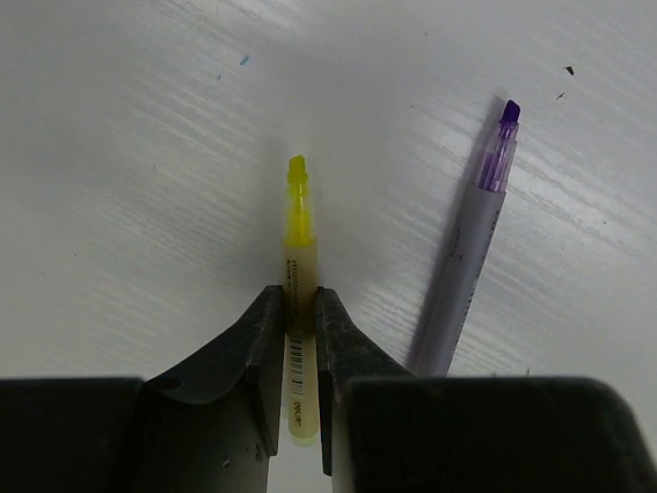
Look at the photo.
Distance of the point at (56,27) relative to the point at (416,367)?
A: 0.8 in B: 3.1 in C: 1.6 in D: 6.2 in
Answer: D
How far does the point at (246,131) lie from the point of view of this shot?
A: 9.8 in B: 5.4 in
Answer: B
The point at (416,367) and the point at (56,27): which one is nearer to the camera?
A: the point at (56,27) B: the point at (416,367)
Answer: A
How far is the point at (453,127) from me, looking through this camera?
A: 21.7 in B: 2.7 in C: 10.8 in D: 5.4 in
Answer: D
How far back from the lens is the point at (618,44)?
A: 5.1 in B: 3.3 in
Answer: A
What's the camera depth reading for the point at (220,295)?
A: 6.1 in B: 9.0 in C: 4.2 in
Answer: A
does the point at (615,100) sit further than 4 in away from the lens
A: Yes B: No
Answer: A
